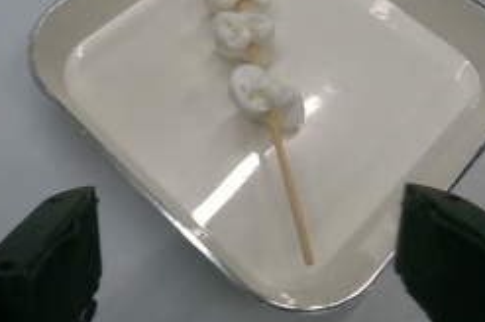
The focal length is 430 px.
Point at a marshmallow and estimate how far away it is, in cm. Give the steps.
Location: (260, 95)
Edges: (231, 79), (302, 121)
Span in pixels = sqrt((302 - 231)**2 + (121 - 79)**2) = 82 px
Physical span ~ 3.2 cm
Depth = focal length * physical span / span in pixels = 430 * 3.2 / 82 = 16.8 cm
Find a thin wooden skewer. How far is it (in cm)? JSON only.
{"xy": [242, 4], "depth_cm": 17.9}
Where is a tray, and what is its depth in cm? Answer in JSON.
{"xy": [401, 59], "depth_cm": 17.8}
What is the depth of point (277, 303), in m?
0.123
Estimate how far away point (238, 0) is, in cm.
17.9
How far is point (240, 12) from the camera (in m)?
0.167
